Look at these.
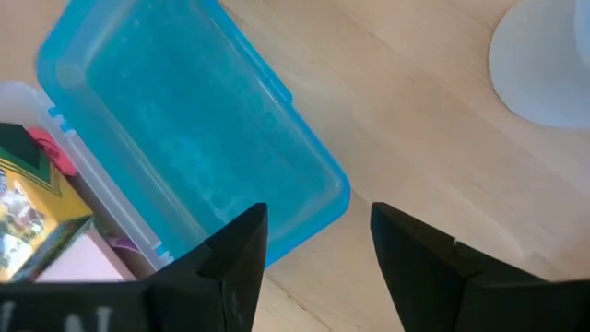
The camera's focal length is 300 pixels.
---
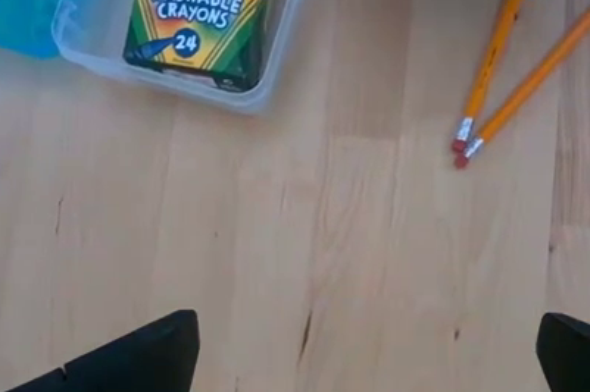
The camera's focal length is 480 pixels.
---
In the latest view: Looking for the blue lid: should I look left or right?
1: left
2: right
1
